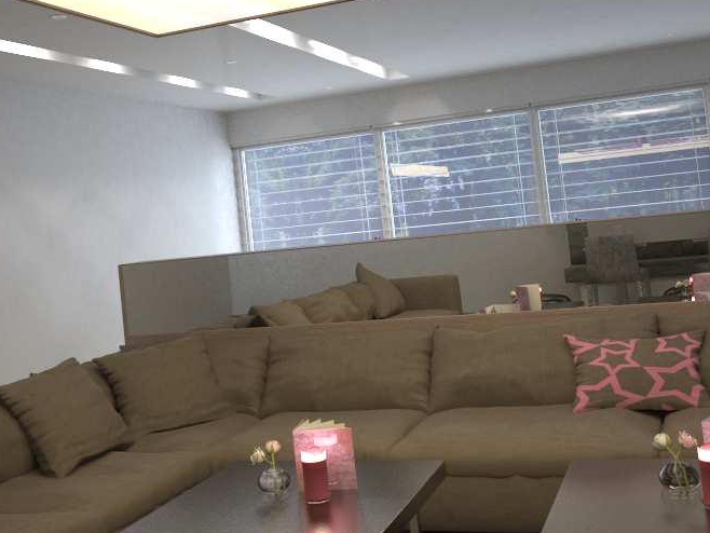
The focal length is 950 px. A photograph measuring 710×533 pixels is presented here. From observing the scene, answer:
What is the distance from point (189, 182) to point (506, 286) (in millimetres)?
6955

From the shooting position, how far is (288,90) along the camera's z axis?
9805mm

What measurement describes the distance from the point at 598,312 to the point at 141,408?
174 centimetres

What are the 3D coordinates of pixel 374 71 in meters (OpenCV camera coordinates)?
(0.20, -1.95, 9.42)

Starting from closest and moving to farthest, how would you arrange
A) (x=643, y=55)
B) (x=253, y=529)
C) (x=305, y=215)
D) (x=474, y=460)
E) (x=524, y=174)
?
(x=253, y=529) < (x=474, y=460) < (x=643, y=55) < (x=524, y=174) < (x=305, y=215)

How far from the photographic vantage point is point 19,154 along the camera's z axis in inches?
299

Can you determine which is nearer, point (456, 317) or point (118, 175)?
point (456, 317)

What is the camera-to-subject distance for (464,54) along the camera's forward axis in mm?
8710

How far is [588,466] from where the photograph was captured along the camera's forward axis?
2.56 metres

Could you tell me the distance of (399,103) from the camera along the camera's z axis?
10481mm

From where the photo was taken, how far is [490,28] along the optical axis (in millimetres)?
7536

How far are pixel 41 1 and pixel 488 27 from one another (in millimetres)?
5085

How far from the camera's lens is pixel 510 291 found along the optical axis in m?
3.75

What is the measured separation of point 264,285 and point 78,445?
119 cm

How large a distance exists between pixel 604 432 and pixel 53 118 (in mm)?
6311

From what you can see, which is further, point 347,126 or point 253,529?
point 347,126

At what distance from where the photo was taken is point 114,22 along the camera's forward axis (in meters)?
3.35

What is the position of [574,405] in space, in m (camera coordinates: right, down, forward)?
(0.72, 0.45, 3.24)

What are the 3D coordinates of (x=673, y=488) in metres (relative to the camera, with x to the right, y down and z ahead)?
(0.73, 0.50, 2.28)

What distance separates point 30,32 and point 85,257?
2.84 m

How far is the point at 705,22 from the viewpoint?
27.4 ft

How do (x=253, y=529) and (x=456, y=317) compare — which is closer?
(x=253, y=529)

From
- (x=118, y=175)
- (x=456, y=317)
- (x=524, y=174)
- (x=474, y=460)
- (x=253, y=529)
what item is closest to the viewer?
(x=253, y=529)
